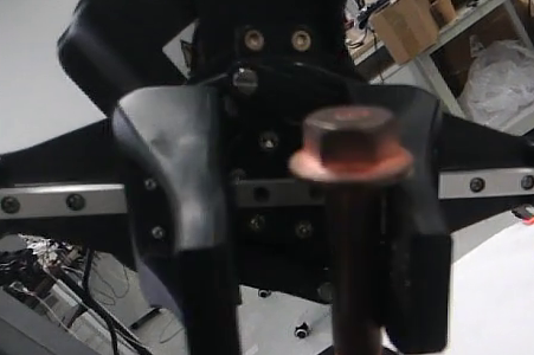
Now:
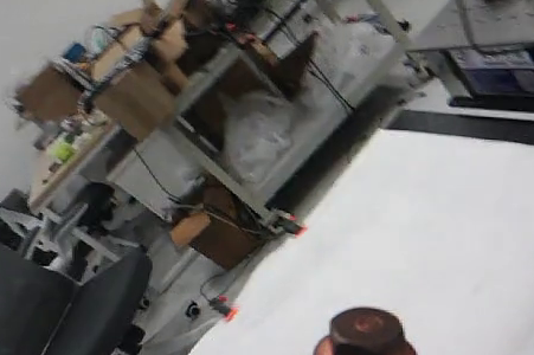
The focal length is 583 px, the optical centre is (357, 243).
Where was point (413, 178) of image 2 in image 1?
out of view
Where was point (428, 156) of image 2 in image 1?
out of view
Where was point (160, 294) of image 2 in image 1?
hidden
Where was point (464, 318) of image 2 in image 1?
out of view
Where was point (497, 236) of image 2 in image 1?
out of view
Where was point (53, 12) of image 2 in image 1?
out of view
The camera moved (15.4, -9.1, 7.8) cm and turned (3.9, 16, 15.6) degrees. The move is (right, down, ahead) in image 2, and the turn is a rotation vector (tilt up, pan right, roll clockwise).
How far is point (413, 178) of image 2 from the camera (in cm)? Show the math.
Same point in image 1: out of view, so can't triangulate
Estimated depth: about 54.6 cm
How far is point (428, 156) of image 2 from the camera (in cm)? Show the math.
Same point in image 1: out of view, so can't triangulate
Estimated depth: about 55.3 cm
